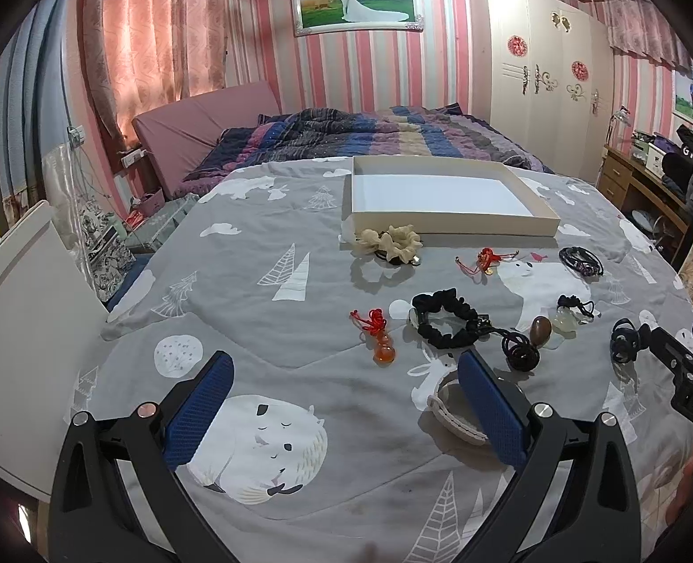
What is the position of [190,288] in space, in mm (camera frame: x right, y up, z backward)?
(-193, -10, -301)

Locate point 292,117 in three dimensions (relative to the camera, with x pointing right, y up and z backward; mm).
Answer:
(-432, 1308, -1892)

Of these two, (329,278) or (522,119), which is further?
(522,119)

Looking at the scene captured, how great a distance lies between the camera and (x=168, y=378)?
212mm

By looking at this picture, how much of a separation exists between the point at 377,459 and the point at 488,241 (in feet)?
0.997

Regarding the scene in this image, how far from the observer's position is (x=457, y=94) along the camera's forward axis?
229.9 centimetres

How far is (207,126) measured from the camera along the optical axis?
5.062 ft

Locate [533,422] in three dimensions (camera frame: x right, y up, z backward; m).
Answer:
(0.055, -0.042, -0.059)

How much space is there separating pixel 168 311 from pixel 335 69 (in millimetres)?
3055

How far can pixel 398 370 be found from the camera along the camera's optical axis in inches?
8.53

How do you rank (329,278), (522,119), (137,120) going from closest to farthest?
(329,278), (137,120), (522,119)

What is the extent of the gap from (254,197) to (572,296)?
0.523 metres

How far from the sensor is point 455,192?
1.470ft

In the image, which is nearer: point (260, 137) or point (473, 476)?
point (473, 476)

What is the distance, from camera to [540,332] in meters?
0.218

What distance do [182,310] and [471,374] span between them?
0.298 m

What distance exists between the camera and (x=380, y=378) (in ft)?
0.700

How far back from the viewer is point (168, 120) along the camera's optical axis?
1200 mm

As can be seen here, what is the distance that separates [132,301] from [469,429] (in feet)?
1.331

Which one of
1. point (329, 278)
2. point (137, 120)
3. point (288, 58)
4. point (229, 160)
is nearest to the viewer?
point (329, 278)

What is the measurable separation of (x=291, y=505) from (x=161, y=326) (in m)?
0.234

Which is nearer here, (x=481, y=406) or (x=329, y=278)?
(x=481, y=406)

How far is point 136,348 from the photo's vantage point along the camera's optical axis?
23.4cm
